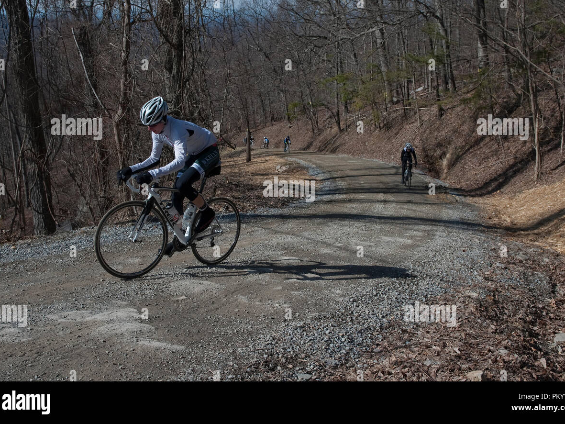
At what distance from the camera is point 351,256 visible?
7425 millimetres

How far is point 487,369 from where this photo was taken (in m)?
3.76

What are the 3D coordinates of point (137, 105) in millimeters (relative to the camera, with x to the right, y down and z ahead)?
(-3811, -2812, 11543)

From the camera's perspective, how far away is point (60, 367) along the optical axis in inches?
141

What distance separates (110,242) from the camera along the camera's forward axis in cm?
576

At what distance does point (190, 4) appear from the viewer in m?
11.1

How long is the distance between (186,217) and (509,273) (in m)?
5.07

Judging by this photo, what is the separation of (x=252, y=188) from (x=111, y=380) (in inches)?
462

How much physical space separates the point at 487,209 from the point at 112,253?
12257 mm

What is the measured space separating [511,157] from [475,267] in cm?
1587

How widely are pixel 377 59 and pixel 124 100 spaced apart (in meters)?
31.6

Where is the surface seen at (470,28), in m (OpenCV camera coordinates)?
(7.74, -7.55, 17.90)

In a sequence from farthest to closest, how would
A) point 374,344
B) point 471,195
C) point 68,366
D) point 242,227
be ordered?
point 471,195 > point 242,227 > point 374,344 > point 68,366

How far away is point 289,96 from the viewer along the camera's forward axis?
2534 inches

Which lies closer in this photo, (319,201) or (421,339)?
(421,339)

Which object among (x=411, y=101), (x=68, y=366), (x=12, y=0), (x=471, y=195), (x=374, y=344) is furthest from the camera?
(x=411, y=101)

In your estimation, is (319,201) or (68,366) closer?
(68,366)

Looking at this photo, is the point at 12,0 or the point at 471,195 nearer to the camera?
the point at 12,0

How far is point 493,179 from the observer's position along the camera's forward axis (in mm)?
19579

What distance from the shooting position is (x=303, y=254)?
24.1 ft

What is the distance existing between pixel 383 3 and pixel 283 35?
14822 mm

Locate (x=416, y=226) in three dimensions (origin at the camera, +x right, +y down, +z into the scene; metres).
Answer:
(3.28, 0.36, 10.63)

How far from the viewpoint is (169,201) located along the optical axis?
585cm
